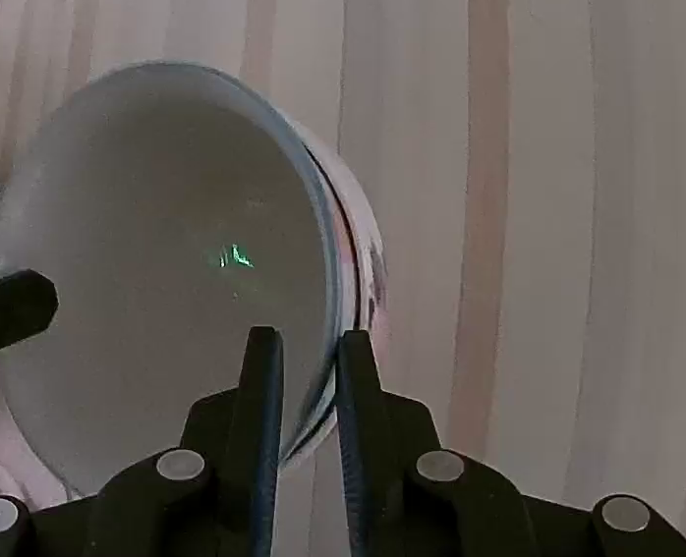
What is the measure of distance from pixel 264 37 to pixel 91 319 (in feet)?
0.38

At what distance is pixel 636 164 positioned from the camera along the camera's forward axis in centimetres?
16.5

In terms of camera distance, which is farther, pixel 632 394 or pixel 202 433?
pixel 632 394

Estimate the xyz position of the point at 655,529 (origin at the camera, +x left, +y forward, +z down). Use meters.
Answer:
(-0.041, 0.067, 0.034)

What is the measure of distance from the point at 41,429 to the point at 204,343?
0.05 meters

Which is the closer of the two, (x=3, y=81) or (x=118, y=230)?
(x=118, y=230)

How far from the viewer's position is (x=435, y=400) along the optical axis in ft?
0.62

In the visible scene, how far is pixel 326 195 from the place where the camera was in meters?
0.12

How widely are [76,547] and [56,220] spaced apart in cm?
11.8

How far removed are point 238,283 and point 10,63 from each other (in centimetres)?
19.5

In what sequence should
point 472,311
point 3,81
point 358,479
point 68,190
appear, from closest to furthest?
point 358,479, point 68,190, point 472,311, point 3,81

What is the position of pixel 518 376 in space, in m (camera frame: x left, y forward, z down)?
(-0.054, 0.181, 0.031)

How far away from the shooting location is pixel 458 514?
71 mm

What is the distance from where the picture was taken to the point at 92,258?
0.17 metres

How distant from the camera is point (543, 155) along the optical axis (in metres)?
0.17

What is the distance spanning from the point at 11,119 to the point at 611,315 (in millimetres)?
273

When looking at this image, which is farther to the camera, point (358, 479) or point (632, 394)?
point (632, 394)

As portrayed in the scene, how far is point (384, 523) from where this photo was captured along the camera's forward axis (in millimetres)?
76

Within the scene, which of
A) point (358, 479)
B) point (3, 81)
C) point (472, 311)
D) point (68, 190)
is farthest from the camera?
point (3, 81)

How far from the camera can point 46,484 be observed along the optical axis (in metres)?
0.25

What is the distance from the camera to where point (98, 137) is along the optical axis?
0.15m

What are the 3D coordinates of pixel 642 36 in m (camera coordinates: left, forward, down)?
(-0.094, 0.161, -0.072)

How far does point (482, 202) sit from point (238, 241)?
0.07 meters
